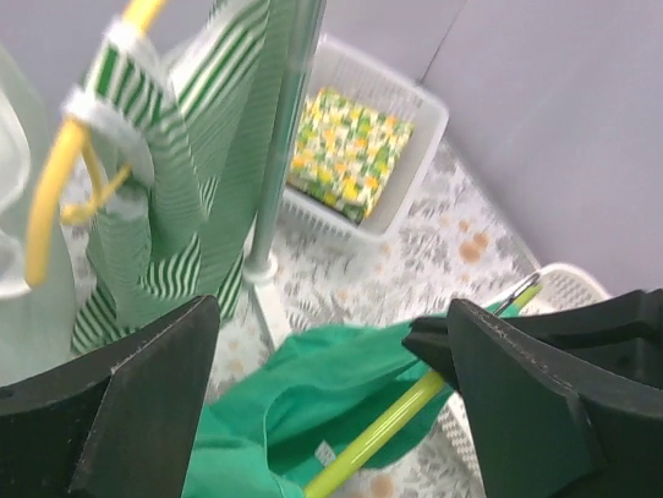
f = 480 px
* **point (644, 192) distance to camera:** 70.4 centimetres.
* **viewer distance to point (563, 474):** 7.5 centimetres.
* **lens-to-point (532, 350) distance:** 9.8 centimetres.
